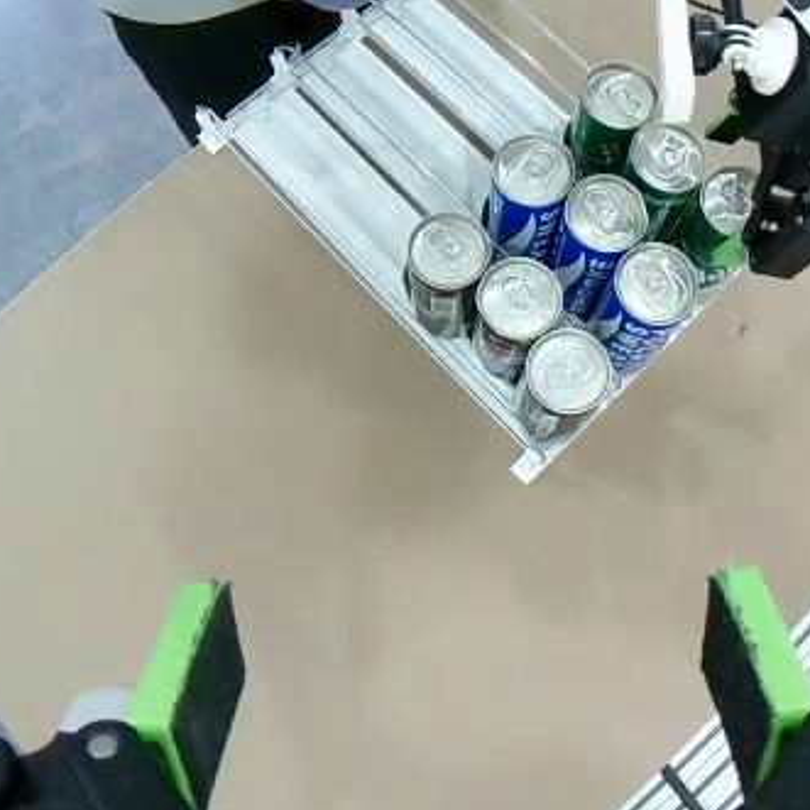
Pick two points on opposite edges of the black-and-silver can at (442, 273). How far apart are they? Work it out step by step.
Actual size ≈ 4.3 cm
Edge pixels: (408, 264), (477, 283)
Size in pixels = sqrt((477 - 408)^2 + (283 - 264)^2) = 72 px
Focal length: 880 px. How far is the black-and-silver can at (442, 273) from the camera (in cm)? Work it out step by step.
Depth = focal length * actual size / size in pixels = 880 * 4.3 / 72 = 52.6 cm
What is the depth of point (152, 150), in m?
1.676
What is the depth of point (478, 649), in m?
0.588
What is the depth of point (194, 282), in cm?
65.6
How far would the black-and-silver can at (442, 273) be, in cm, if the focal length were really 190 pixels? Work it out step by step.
Depth = focal length * actual size / size in pixels = 190 * 4.3 / 72 = 11.3 cm
